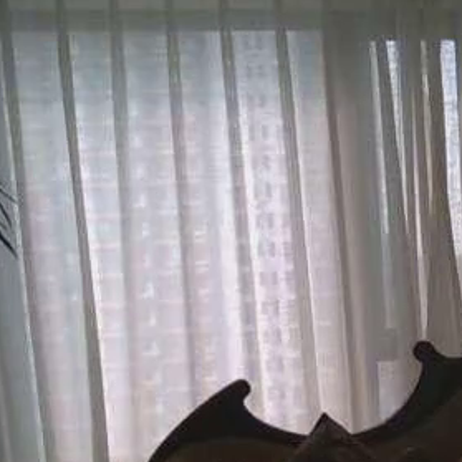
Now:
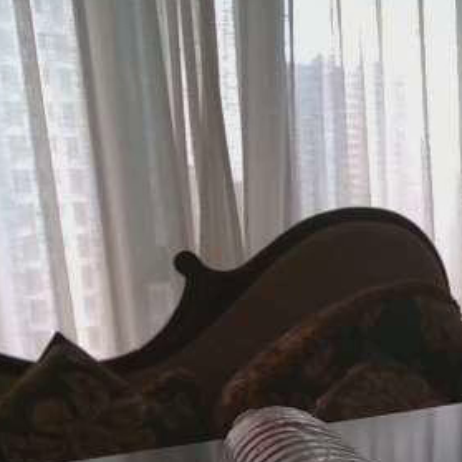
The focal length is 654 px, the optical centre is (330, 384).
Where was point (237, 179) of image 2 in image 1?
[461, 270]
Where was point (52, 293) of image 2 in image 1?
[303, 377]
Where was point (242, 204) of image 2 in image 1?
out of view
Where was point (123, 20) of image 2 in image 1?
[367, 144]
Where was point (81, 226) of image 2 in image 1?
[329, 318]
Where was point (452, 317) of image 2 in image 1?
out of view
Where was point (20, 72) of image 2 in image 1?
[286, 189]
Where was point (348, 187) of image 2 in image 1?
out of view
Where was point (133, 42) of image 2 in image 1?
[375, 160]
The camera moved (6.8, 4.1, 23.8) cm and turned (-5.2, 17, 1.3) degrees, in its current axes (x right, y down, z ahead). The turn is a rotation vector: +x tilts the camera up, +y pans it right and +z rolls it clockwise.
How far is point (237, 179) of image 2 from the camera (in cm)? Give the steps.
In image 1: (461, 270)
Lens distortion: small
With the camera's turn undone = (461, 270) rotated by (5.2, -17, -1.3) degrees = (262, 209)
Parallax in y = 209 - 179 = 30 px
Pixels from centre = 209 - 384 = -175 px
Depth = (focal length * move down - pixels from centre * move ahead) / parallax = (654 * 4.1 - (-175) * 23.8) / 30 = (2681.4 - (-4165)) / 30 = 6846.4 / 30 = 228.2 cm
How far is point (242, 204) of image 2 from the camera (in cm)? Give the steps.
In image 1: out of view, so can't triangulate
Depth ≈ 233.0 cm
